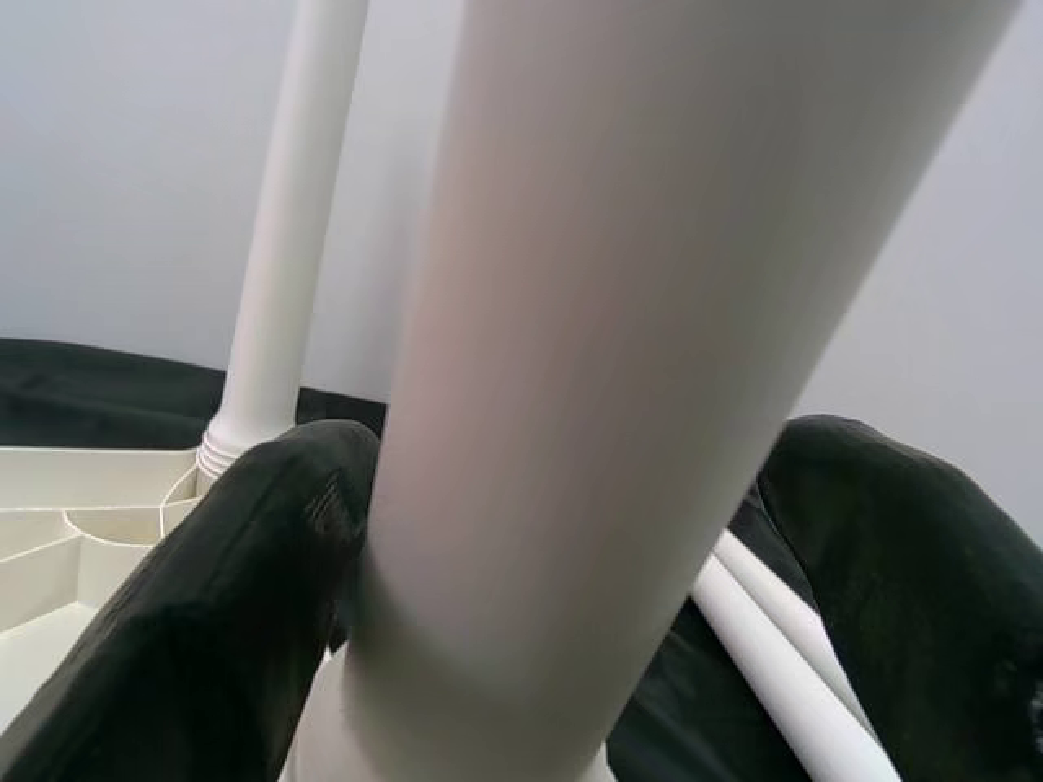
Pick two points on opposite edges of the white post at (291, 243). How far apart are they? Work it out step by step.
Real size ≈ 3.2 cm
Edge pixels: (254, 235), (321, 250)
Apparent size = √((321 - 254)² + (250 - 235)²) = 69 px
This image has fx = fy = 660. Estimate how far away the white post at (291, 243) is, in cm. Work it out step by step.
Distance = focal length × real size / apparent size = 660 × 3.2 / 69 = 30.6 cm
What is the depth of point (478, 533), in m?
0.064
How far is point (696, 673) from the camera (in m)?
0.373
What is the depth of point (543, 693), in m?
0.070
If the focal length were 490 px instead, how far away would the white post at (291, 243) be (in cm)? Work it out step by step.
Distance = focal length × real size / apparent size = 490 × 3.2 / 69 = 22.7 cm
